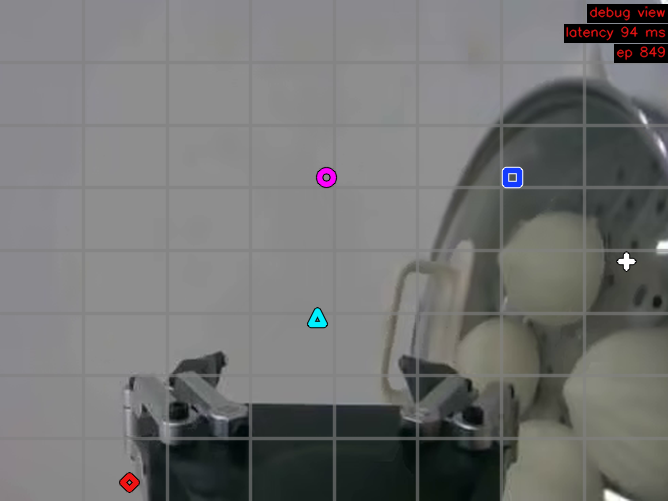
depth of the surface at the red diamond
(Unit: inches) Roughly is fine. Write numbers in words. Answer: twenty-three inches
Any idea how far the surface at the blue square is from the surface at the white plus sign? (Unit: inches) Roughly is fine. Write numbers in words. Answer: four inches
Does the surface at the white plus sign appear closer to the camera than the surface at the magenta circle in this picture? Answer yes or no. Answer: yes
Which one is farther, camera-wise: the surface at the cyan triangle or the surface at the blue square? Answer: the surface at the cyan triangle
